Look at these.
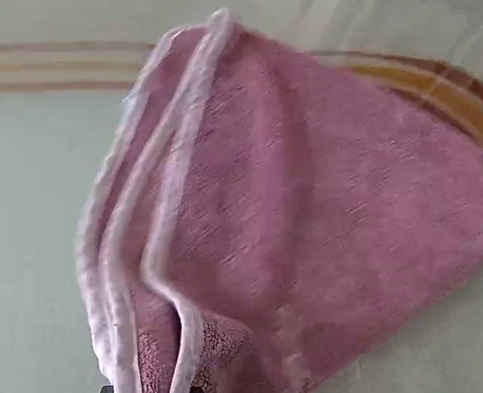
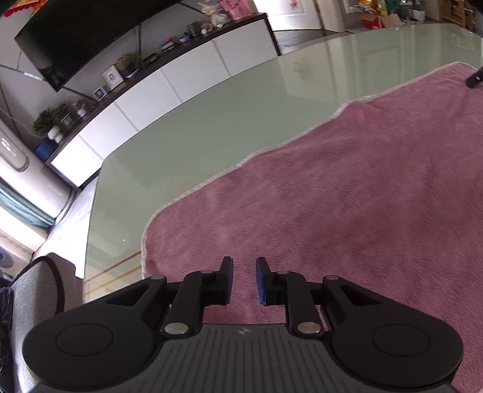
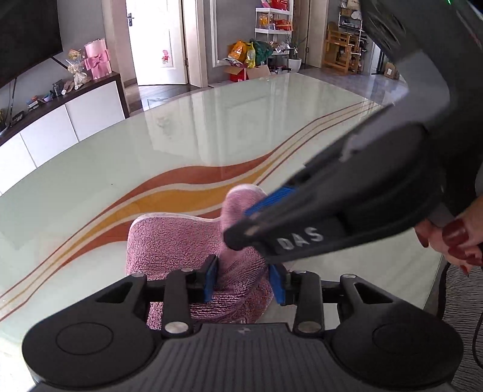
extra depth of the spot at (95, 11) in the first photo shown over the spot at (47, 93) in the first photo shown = 58 millimetres
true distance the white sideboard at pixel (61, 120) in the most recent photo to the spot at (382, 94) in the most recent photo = 3247 millimetres
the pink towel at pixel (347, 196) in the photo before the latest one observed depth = 195 millimetres
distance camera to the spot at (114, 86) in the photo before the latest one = 1336 millimetres
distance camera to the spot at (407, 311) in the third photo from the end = 265 millimetres
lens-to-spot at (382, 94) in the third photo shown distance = 2208 millimetres
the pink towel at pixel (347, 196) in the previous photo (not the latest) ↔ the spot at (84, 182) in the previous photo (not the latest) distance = 2082 millimetres
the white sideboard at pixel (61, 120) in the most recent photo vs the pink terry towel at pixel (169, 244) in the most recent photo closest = the pink terry towel
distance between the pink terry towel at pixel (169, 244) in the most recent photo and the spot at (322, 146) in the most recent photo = 322 millimetres
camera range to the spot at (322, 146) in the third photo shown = 381 millimetres
